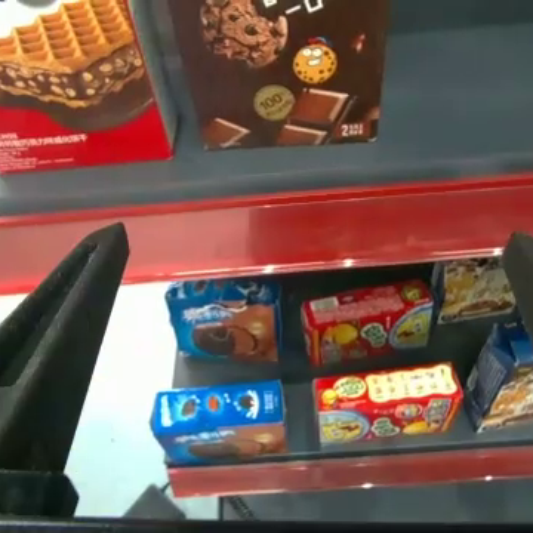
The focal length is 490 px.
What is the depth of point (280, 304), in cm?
58.3
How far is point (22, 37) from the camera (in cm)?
19.2
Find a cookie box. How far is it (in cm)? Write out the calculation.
Pixel: (277, 74)
Endpoints: (184, 75), (382, 75)
Span in the image = 382 − 184 = 198 px
True span ≈ 8.8 cm
Depth = focal length × true span / span in the image = 490 × 8.8 / 198 = 21.8 cm
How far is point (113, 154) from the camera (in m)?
0.236
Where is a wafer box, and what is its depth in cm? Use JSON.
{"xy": [46, 74], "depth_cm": 20.4}
